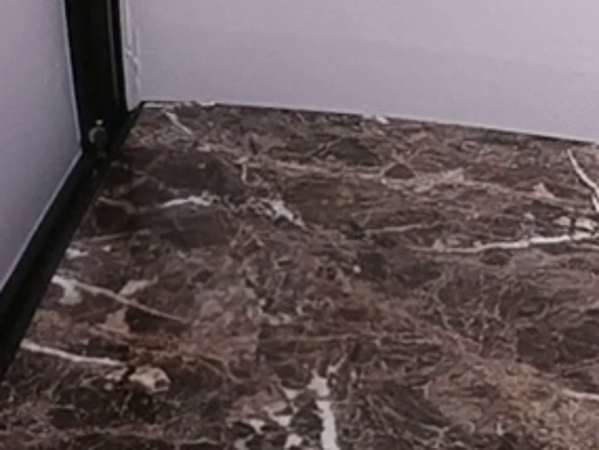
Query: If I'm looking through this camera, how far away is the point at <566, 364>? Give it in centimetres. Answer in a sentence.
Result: From the lens, the point at <566, 364> is about 29.6 cm away.
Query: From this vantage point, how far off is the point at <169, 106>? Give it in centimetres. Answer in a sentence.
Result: The distance from the camera to the point at <169, 106> is 46.5 cm.
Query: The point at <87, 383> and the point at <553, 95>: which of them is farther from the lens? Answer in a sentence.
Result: Of the point at <87, 383> and the point at <553, 95>, the more remote from the camera is the point at <553, 95>.
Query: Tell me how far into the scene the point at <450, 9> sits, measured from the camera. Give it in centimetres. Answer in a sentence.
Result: From the lens, the point at <450, 9> is about 45.3 cm away.
